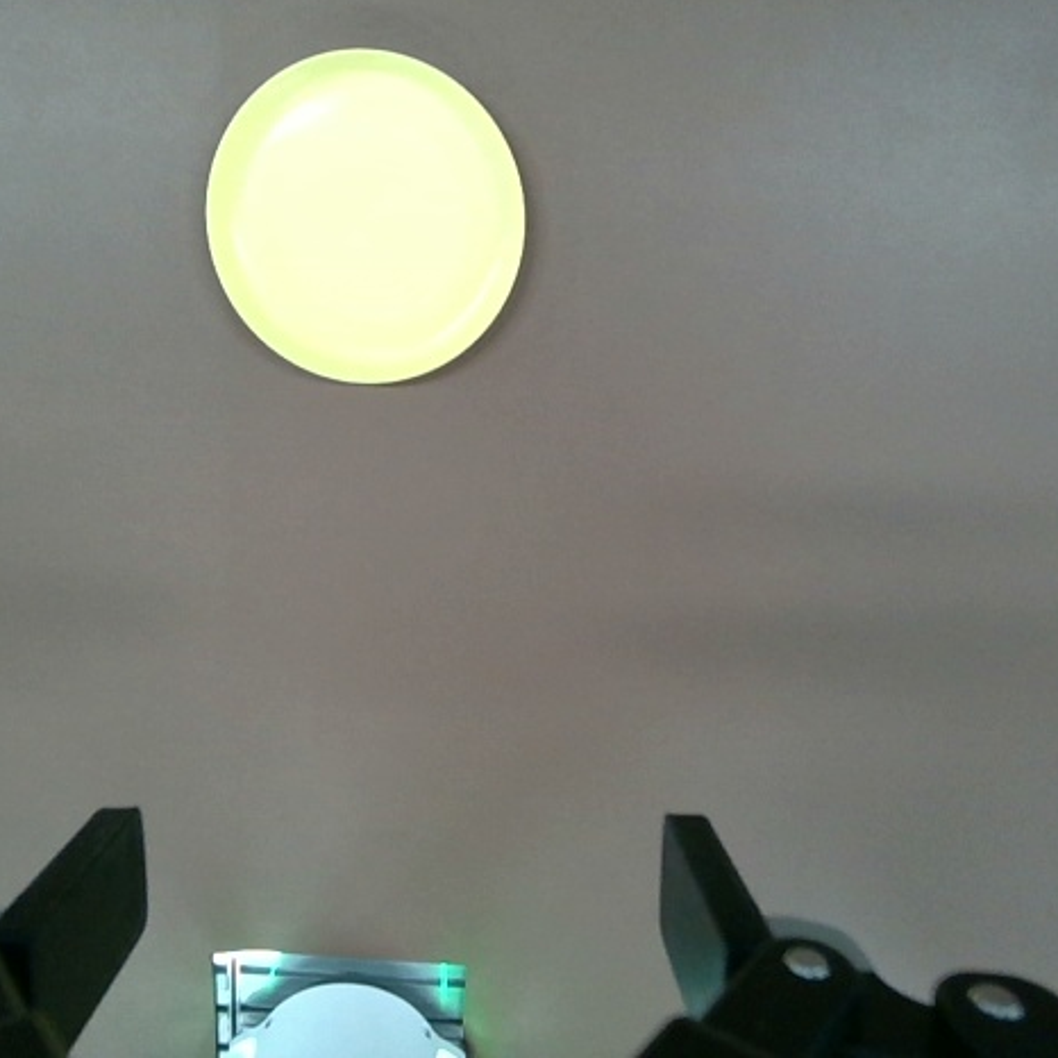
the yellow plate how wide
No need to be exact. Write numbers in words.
nineteen centimetres
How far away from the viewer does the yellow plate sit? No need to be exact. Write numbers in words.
fifty-two centimetres
